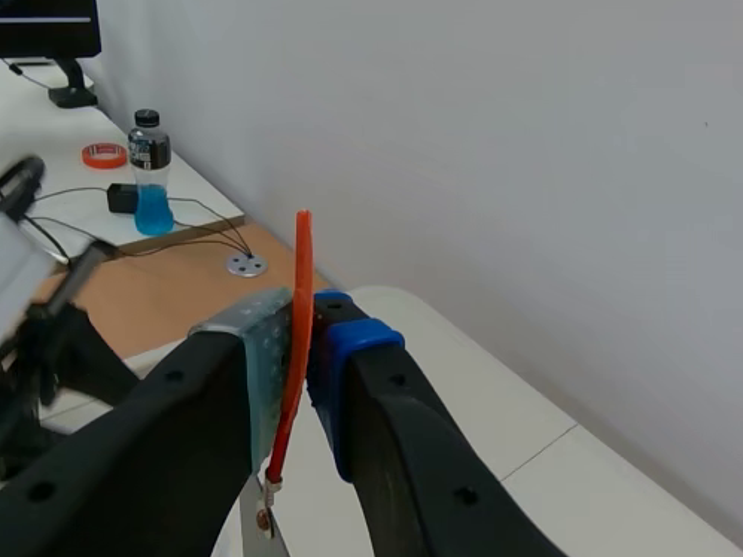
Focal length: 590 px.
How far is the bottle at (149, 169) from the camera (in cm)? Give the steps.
Actual span ~ 22.4 cm
Opposite edges: (147, 109), (153, 234)
Span in pixels = sqrt((153 - 147)**2 + (234 - 109)**2) = 125 px
Distance from the camera = focal length * actual span / span in pixels = 590 * 22.4 / 125 = 105.7 cm
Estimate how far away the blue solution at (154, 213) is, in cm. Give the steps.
Actual span ~ 8.9 cm
Opposite edges: (154, 185), (154, 234)
Span in pixels = 234 - 185 = 49 px
Distance from the camera = focal length * actual span / span in pixels = 590 * 8.9 / 49 = 107.2 cm
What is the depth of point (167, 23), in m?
1.192
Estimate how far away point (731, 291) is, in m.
0.551
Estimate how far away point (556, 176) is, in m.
0.653
